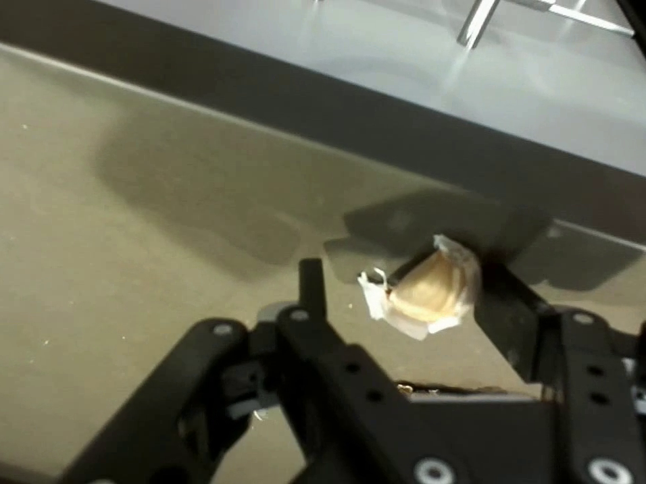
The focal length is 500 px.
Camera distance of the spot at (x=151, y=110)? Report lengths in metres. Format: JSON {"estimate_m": 0.144}
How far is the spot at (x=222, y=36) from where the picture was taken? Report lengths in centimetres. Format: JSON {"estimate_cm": 19.5}
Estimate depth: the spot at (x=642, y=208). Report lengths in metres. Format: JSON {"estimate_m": 0.160}
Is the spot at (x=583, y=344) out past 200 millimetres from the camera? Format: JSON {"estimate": false}
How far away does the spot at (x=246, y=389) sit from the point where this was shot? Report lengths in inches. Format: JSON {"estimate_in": 4.5}
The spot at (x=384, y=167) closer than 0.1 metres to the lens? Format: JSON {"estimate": false}
